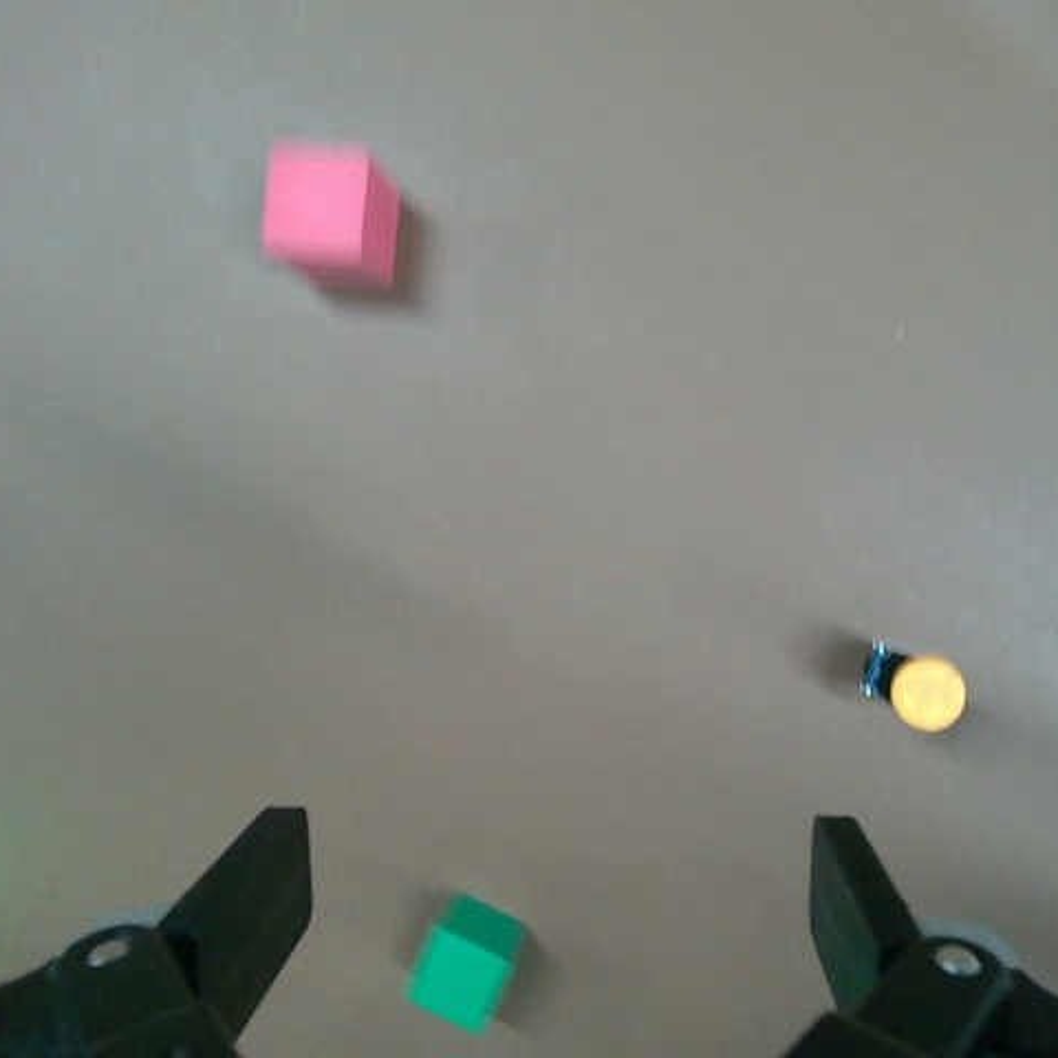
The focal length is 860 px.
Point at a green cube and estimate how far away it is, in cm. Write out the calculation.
Pixel: (466, 962)
Edges: (424, 941), (507, 982)
Apparent span = √((507 − 424)² + (982 − 941)²) = 93 px
Physical span ≈ 5.4 cm
Depth = focal length × physical span / apparent span = 860 × 5.4 / 93 = 49.9 cm
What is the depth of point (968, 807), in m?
0.530
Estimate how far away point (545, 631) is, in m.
0.542
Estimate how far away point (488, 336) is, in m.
0.539
